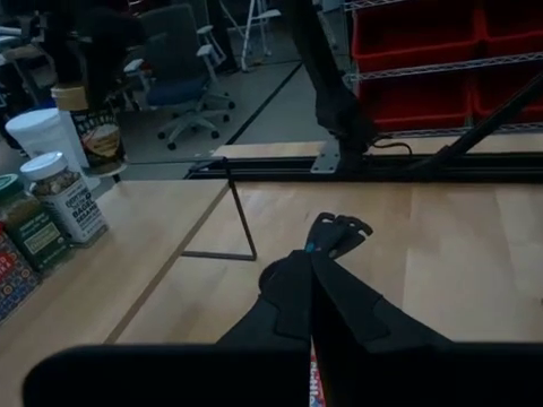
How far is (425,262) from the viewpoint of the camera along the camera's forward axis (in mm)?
502

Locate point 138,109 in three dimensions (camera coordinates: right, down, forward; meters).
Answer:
(-1.622, -1.152, 4.496)

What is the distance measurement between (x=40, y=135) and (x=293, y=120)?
1.947 m

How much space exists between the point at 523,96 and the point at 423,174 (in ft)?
0.626

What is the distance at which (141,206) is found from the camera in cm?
49.1

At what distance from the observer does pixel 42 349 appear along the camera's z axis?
0.313 meters

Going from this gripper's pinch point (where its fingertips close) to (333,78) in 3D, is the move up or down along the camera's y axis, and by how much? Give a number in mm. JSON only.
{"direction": "up", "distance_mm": 223}

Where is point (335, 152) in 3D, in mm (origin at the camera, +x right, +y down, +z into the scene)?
(136, -109, 778)

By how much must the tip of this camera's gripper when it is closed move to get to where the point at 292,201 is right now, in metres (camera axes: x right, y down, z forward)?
(0.028, -0.023, 0.593)

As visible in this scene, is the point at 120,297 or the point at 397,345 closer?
the point at 397,345

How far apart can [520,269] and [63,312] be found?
1.741 feet

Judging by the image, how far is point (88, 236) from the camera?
0.431 m

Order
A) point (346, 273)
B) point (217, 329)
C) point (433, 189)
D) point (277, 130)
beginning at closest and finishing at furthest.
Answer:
1. point (346, 273)
2. point (217, 329)
3. point (433, 189)
4. point (277, 130)

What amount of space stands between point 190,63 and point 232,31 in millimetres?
2465

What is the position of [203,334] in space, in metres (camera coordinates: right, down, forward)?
(-0.090, 0.172, 0.480)

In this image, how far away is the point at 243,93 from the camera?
419.4 cm

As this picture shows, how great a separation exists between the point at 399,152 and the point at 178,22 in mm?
3048

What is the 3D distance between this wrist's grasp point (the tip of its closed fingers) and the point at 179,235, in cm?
32.9

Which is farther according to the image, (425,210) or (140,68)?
(140,68)

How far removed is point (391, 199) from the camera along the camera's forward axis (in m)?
0.640

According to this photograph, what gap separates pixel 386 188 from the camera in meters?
0.674

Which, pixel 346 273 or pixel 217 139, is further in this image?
pixel 217 139

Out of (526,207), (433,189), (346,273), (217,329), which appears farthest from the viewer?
(433,189)

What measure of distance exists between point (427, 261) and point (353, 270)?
10.2 cm

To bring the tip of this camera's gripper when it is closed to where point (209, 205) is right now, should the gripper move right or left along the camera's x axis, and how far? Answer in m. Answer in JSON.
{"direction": "left", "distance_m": 0.089}

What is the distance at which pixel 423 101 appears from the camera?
196.4 centimetres

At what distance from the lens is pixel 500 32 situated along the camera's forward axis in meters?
1.703
